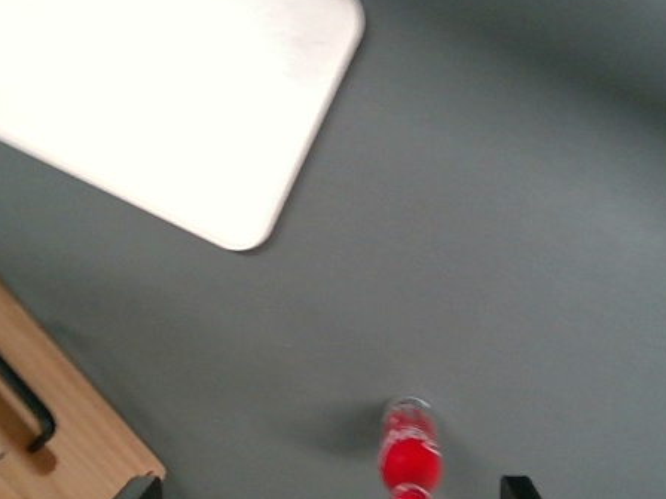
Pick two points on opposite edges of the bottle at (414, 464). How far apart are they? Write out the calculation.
Actual size ≈ 5.1 cm
Edges: (379, 464), (440, 464)
Apparent size = 440 - 379 = 61 px
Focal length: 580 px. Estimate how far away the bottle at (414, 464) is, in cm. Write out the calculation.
Depth = focal length × actual size / apparent size = 580 × 5.1 / 61 = 48.5 cm
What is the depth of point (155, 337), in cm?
59.4
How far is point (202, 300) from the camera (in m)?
0.586
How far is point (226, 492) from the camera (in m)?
0.617
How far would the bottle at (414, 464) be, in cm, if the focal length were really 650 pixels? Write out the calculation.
Depth = focal length × actual size / apparent size = 650 × 5.1 / 61 = 54.3 cm
